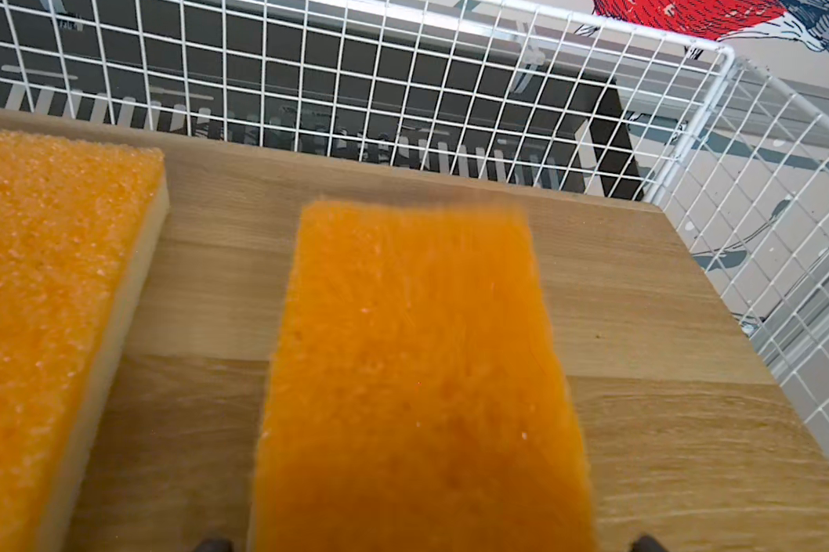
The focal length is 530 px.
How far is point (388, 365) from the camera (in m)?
0.113
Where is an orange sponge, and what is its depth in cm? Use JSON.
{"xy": [404, 379], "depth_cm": 11.0}
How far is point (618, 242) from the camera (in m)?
0.220
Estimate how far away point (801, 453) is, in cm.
16.3
